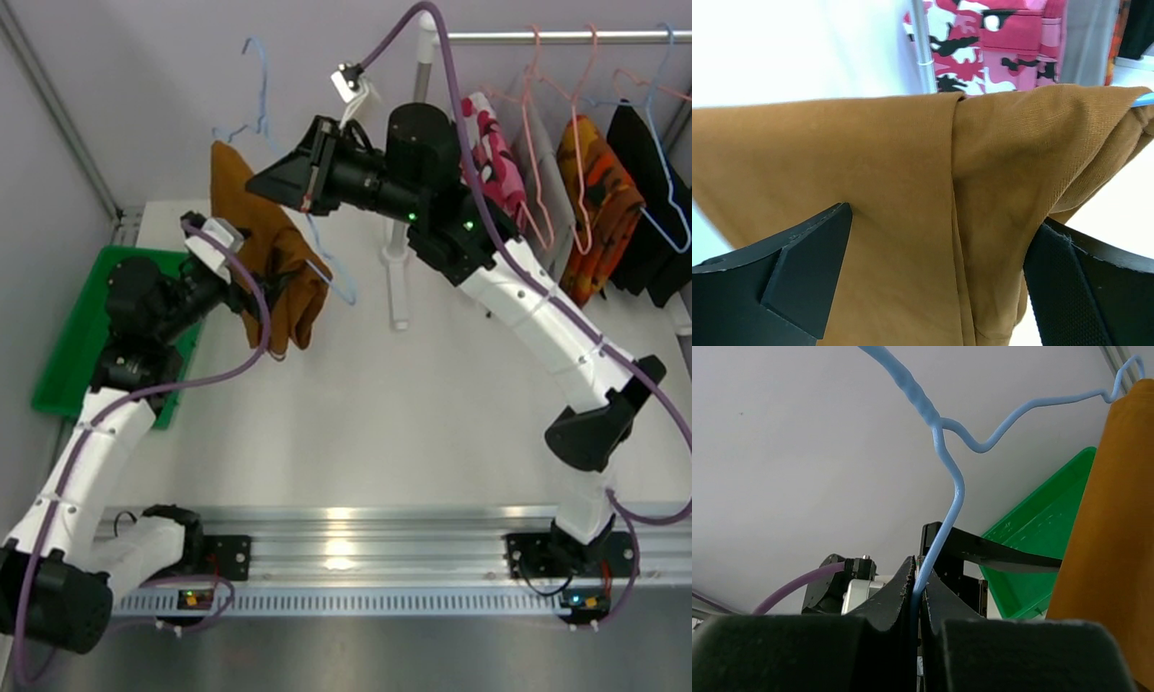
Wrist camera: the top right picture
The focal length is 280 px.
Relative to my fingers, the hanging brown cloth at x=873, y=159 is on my left.
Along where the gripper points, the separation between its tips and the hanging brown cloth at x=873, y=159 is 7 mm.
